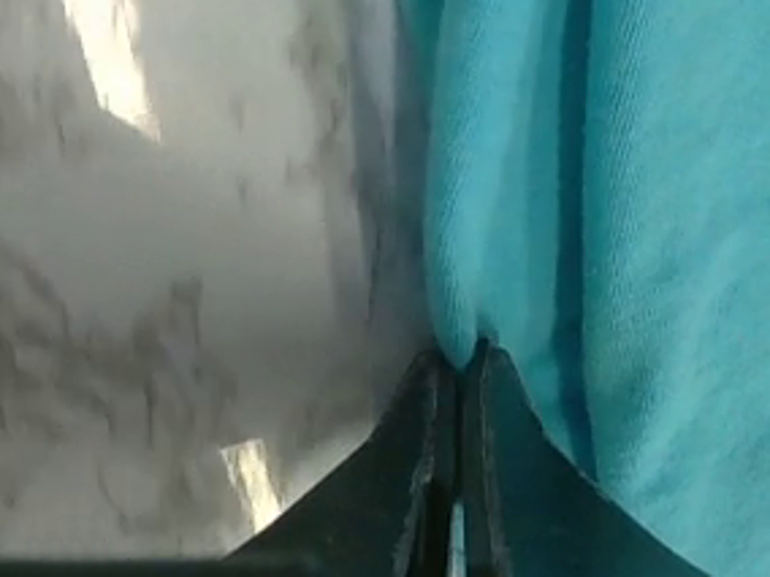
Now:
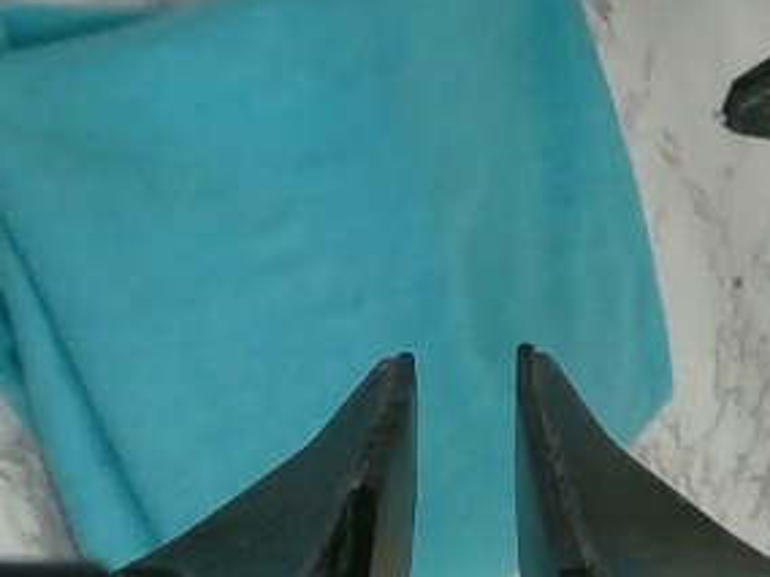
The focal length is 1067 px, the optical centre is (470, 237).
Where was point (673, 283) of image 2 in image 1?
out of view
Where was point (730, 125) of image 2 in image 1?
out of view
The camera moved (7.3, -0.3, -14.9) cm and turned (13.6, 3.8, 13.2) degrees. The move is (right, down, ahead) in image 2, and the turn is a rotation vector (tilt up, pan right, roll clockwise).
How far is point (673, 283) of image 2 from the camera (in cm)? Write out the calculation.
In image 1: out of view, so can't triangulate
Estimated depth ≈ 46.4 cm
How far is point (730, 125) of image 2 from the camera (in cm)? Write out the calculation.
In image 1: out of view, so can't triangulate
Estimated depth ≈ 30.1 cm
